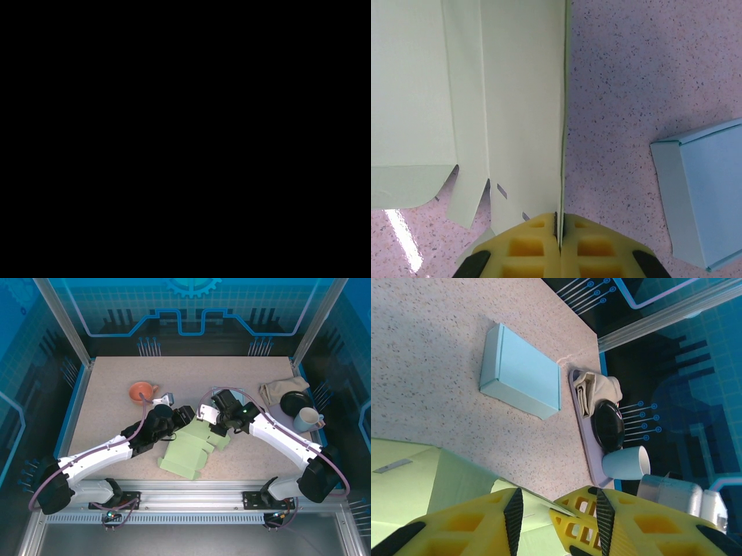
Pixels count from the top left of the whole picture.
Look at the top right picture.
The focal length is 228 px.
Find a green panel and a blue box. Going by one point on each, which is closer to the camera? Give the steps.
Green panel: at (522, 116), depth ≈ 11.0 cm
Blue box: at (707, 197), depth ≈ 25.0 cm
Depths: 11.0 < 25.0
Answer: green panel
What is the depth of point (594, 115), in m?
0.26
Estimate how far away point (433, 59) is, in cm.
18.1
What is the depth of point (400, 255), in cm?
20.8
